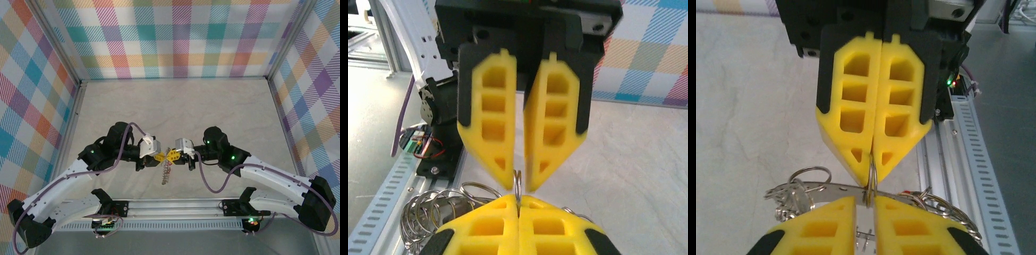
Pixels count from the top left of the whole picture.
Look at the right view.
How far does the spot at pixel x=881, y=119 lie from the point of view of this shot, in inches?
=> 3.4in
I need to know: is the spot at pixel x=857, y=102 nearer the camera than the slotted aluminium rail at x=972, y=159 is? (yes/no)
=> yes
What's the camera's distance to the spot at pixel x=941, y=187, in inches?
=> 13.4in
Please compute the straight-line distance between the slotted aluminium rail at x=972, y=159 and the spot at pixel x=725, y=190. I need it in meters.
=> 0.418m
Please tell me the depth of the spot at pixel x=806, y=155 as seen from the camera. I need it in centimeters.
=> 36.8cm
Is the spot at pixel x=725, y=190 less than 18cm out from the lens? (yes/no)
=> no
